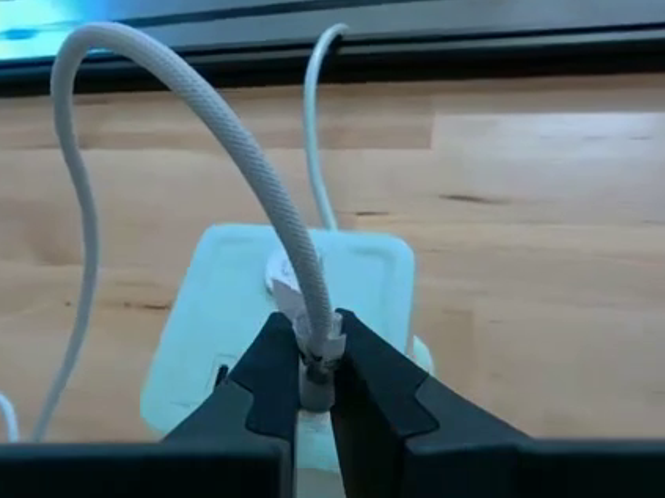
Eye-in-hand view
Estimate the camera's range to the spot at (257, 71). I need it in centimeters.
Close to 32.2 centimeters.
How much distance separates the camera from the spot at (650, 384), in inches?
I'd say 8.0 inches.
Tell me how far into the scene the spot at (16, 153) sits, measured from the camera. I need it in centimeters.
Around 32.6 centimeters.
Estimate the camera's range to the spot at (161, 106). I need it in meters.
That's 0.331 meters.
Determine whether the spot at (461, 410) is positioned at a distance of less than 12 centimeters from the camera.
Yes
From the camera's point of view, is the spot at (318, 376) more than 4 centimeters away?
Yes
